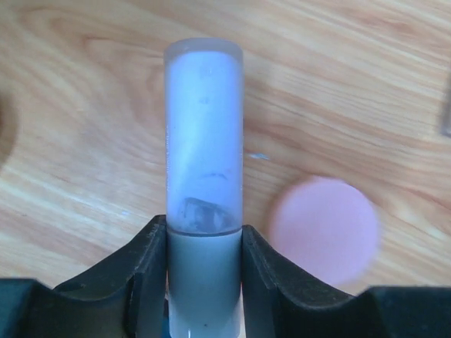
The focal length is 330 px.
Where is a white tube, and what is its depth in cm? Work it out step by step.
Pixel: (203, 59)
Opposite edges: (167, 194), (242, 193)
Size in pixels = √((242 - 167)² + (194 - 193)²) = 75 px
Actual size ≈ 2.8 cm
Depth = focal length × actual size / size in pixels = 330 × 2.8 / 75 = 12.3 cm
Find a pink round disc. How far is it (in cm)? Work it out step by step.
Pixel: (323, 233)
Opposite edges: (282, 197), (372, 257)
Size in pixels = √((372 - 282)² + (257 - 197)²) = 108 px
Actual size ≈ 5.5 cm
Depth = focal length × actual size / size in pixels = 330 × 5.5 / 108 = 16.8 cm
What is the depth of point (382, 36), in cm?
17.3
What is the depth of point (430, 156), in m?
0.18
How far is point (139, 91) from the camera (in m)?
0.18
